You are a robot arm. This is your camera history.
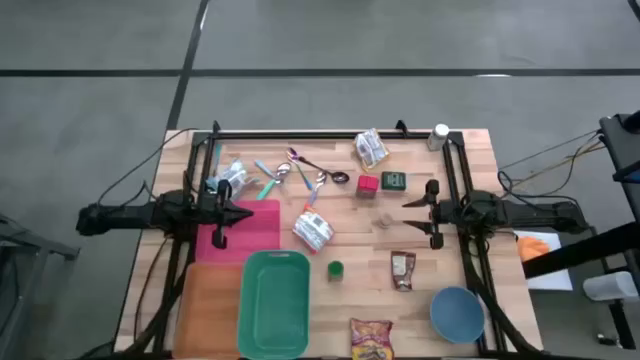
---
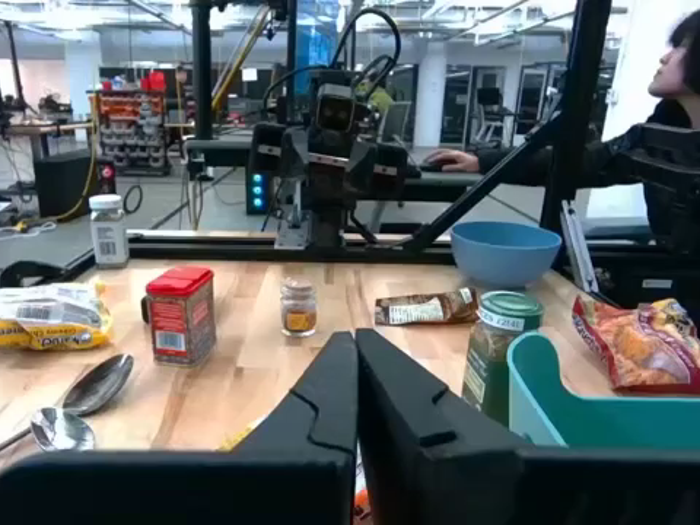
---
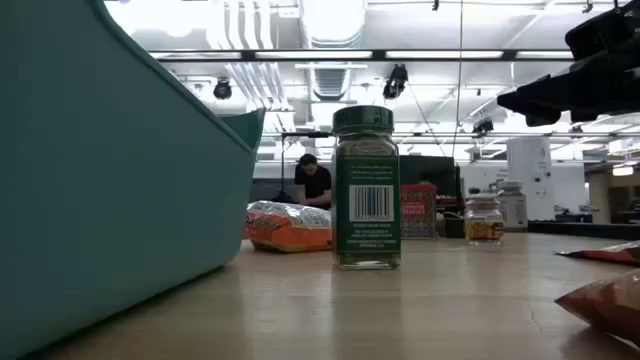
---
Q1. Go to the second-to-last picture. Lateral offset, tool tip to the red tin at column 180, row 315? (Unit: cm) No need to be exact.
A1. Left: 13 cm

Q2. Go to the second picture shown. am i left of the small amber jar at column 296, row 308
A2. No

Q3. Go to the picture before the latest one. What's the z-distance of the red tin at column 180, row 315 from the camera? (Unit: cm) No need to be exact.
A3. 44 cm

